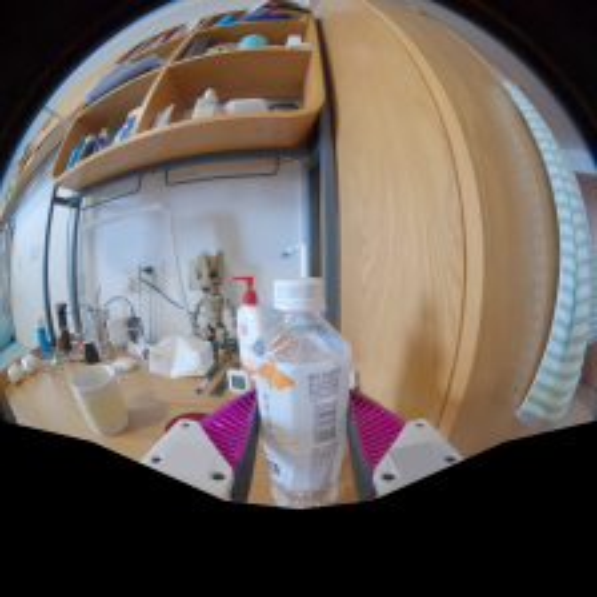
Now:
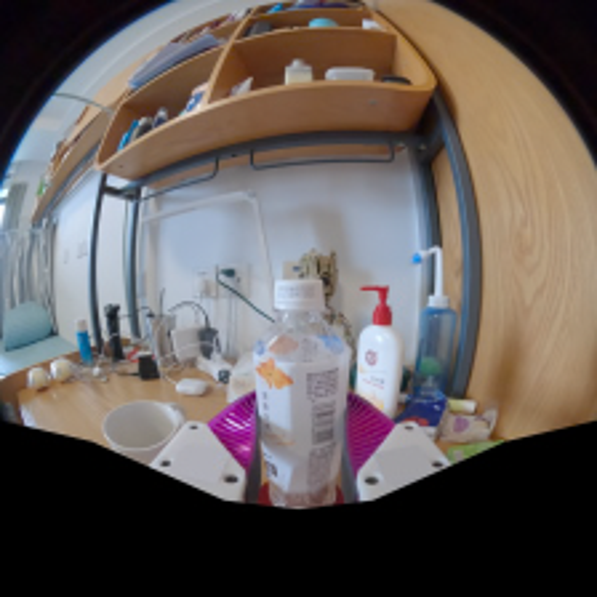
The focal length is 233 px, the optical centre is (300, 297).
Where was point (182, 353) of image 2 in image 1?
[115, 339]
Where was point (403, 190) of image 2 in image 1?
[291, 195]
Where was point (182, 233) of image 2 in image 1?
[112, 237]
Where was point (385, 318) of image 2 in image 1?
[251, 299]
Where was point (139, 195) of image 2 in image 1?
[80, 206]
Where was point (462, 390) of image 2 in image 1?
hidden
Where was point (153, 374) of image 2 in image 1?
[95, 358]
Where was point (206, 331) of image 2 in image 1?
[132, 320]
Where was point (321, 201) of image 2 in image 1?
[220, 207]
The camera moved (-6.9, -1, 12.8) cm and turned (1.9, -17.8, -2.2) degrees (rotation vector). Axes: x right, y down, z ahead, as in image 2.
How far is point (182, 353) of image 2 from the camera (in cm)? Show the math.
Same point in image 1: (115, 339)
Lens distortion: too large to triangulate
Depth by eye ≈ 47.6 cm
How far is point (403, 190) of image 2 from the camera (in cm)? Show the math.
Same point in image 1: (291, 195)
Lens distortion: too large to triangulate
Depth by eye ≈ 47.3 cm
